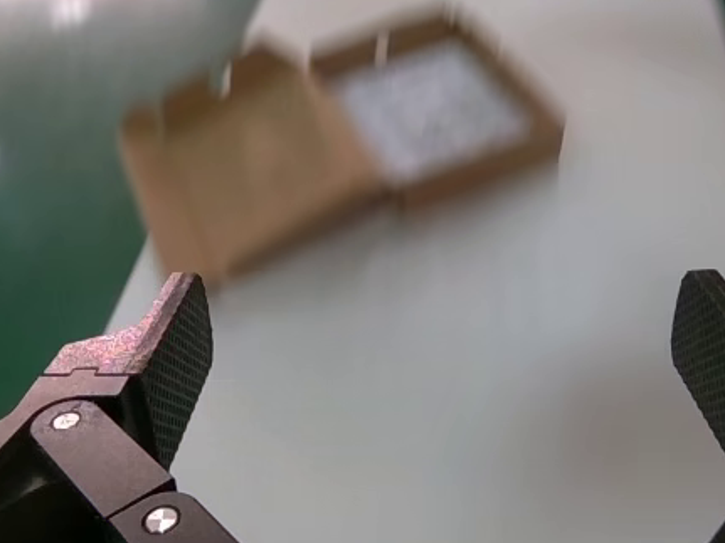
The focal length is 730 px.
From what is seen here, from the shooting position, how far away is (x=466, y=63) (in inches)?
27.49

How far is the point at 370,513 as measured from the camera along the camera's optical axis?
466 mm

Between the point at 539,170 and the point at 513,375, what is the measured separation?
0.657 feet

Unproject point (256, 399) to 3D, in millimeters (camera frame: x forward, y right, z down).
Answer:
(517, -74, 89)

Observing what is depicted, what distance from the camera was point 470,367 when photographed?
0.508 m

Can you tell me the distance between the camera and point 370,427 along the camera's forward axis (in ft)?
1.629

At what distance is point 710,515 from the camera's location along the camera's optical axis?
446 mm

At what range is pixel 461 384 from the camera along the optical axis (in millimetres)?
502

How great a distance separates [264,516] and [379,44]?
45.0 centimetres

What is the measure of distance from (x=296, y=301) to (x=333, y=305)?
2.8cm

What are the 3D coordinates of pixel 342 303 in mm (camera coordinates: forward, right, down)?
(551, -15, 24)

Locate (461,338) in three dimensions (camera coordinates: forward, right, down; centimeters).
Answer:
(52.0, 7.1, 4.8)

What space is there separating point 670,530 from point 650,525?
0.040ft

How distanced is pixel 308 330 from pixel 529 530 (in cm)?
20.4

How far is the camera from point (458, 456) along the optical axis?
0.476m

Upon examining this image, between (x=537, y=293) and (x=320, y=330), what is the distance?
0.161 meters

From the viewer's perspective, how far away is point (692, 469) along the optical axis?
461mm

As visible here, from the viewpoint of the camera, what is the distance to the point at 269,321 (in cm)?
54.7
